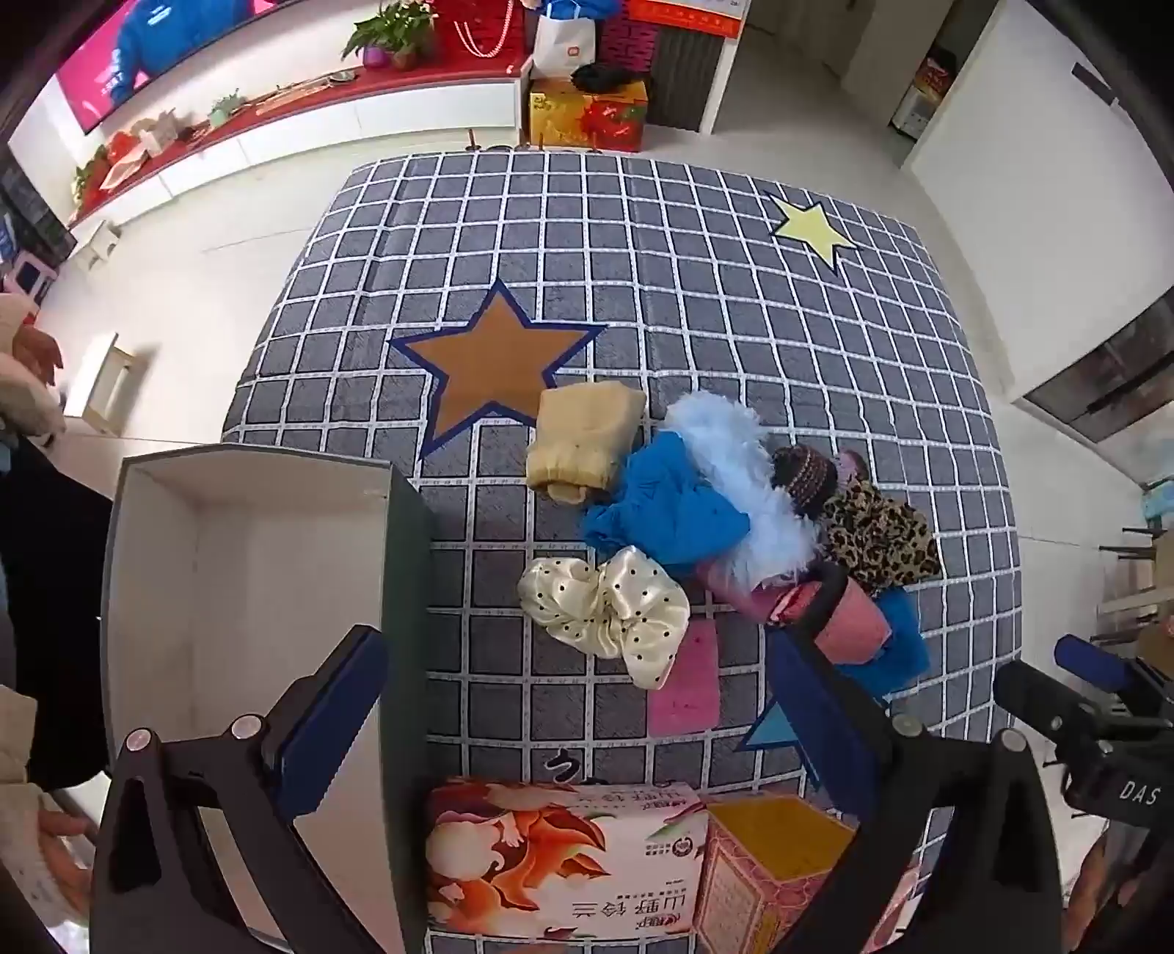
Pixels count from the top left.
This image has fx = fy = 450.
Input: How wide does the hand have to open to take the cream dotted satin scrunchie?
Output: 8.7 cm
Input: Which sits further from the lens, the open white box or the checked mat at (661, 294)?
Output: The checked mat
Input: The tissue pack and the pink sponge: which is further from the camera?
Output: The pink sponge
